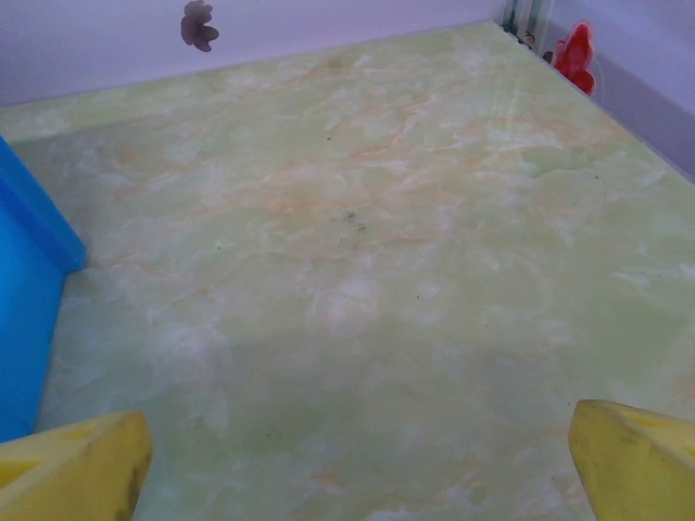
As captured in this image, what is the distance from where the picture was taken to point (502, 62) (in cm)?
33.7

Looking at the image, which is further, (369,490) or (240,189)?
(240,189)

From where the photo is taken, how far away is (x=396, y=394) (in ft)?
0.542

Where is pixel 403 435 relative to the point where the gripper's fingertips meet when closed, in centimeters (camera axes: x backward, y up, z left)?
(-6.2, -2.8, -1.8)

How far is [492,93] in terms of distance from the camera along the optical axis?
0.307m

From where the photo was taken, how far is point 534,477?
143mm

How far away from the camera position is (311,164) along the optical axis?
26.6 centimetres

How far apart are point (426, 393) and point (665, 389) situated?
0.296ft

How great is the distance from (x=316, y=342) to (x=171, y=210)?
12.9 cm

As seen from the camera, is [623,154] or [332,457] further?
[623,154]

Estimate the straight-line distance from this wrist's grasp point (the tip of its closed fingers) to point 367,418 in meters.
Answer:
0.071

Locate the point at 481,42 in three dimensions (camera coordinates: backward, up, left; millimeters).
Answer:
(-363, 189, -113)

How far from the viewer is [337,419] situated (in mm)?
161

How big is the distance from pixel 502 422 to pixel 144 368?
0.482 feet

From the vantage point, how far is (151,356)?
18.4 centimetres

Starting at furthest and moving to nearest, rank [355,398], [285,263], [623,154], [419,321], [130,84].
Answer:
[130,84] → [623,154] → [285,263] → [419,321] → [355,398]

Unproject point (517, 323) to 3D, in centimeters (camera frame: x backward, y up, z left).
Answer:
(-18.2, -2.7, -7.2)

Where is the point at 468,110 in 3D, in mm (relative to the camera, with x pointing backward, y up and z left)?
(-294, 105, -82)

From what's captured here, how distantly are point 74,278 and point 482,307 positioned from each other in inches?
8.05

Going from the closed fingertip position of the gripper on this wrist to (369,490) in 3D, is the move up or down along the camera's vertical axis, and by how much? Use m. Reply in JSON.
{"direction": "down", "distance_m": 0.042}

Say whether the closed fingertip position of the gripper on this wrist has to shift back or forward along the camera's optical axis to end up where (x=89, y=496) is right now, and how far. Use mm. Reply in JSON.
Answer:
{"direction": "back", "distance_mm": 18}

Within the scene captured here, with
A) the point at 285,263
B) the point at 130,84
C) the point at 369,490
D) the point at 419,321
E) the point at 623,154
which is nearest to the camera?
the point at 369,490

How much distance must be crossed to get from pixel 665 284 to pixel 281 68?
0.313m

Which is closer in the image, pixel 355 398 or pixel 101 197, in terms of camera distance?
pixel 355 398

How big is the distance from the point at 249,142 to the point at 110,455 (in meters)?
0.238

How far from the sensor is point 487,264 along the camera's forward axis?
20.4cm

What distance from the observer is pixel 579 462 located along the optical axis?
0.091 m
